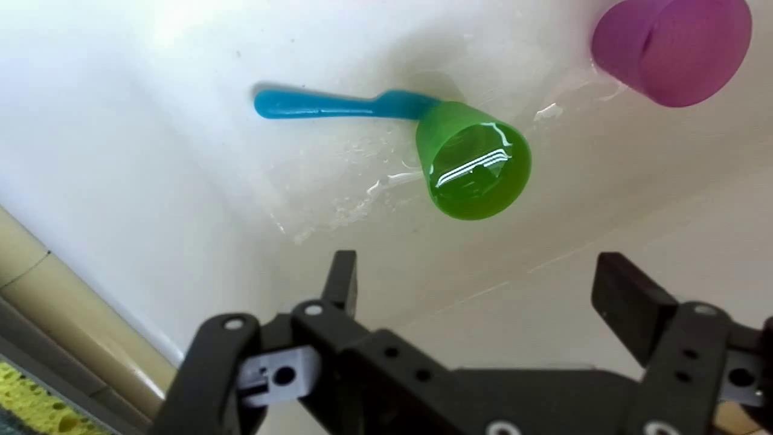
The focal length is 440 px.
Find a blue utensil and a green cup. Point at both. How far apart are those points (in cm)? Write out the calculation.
Blue utensil: pixel (280, 104), depth ≈ 34.5 cm
Green cup: pixel (473, 148), depth ≈ 33.8 cm
Gap in the image plane ≈ 15.3 cm
Depth gap = 34.5 - 33.8 = 0.7 cm
Straight-line distance = sqrt(gap in the image plane^2 + depth gap^2) = sqrt(15.3^2 + 0.7^2) = 15.3 cm
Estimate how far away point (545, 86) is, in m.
0.376
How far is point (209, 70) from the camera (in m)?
0.331
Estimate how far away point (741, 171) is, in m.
0.437
